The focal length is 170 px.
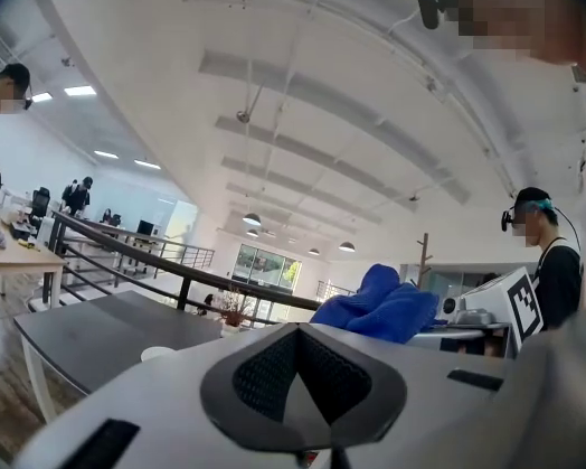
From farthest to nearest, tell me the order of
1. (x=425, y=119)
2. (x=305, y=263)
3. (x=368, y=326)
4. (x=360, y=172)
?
(x=305, y=263) > (x=360, y=172) > (x=425, y=119) > (x=368, y=326)

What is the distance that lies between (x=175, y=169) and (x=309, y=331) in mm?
3559

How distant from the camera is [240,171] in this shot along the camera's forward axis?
4.587m

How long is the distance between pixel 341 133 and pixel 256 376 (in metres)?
3.438

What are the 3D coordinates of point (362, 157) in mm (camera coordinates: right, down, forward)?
(1422, -1592, 3160)

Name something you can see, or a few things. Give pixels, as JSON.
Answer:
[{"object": "cloth", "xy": [379, 309]}, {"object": "plate", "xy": [156, 352]}]

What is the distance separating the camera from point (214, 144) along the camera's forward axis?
3697mm

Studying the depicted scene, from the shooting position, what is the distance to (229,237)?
6.837 metres

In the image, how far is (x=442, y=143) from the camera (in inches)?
79.18

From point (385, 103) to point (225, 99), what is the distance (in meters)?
2.668

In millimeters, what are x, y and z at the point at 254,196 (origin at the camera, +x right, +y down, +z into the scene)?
(-1334, -1321, 5722)

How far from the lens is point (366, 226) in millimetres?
5641

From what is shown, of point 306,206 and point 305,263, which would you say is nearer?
point 306,206

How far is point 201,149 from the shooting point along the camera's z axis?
3.256 meters

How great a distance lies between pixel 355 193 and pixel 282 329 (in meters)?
4.723

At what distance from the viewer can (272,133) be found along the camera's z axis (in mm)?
3295

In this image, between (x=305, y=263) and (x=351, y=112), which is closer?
(x=351, y=112)

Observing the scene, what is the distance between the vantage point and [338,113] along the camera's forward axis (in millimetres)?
2212
